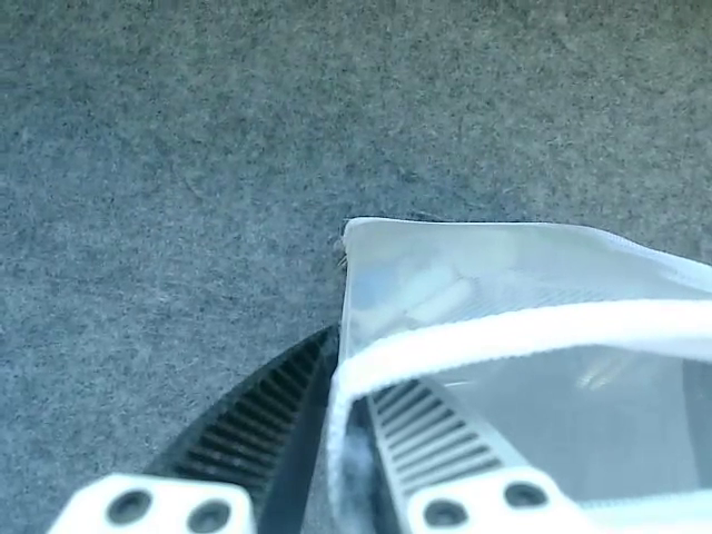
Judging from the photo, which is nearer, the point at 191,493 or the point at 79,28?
the point at 191,493

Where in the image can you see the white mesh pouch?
(501,299)

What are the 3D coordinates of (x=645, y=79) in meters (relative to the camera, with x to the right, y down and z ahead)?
(0.178, -0.116, 0.308)

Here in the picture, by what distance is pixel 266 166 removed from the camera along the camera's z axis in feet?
0.979

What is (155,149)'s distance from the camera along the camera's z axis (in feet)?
0.983

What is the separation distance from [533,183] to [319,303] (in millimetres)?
145

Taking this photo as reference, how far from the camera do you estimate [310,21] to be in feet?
1.009

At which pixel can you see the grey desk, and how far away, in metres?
(167, 167), 0.299 metres

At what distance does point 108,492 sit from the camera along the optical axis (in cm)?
7.5

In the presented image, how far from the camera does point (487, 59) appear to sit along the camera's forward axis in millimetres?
307

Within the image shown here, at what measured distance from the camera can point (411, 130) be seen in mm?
301

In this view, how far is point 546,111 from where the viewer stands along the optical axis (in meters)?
0.305

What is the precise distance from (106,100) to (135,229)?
81 millimetres

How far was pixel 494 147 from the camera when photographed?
0.988 feet

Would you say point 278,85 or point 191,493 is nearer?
point 191,493

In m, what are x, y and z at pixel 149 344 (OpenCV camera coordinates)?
(-0.117, 0.043, 0.287)

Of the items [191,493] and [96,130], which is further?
[96,130]

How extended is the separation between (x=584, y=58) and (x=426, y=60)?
0.319 feet

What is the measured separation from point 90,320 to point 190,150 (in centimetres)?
11.4
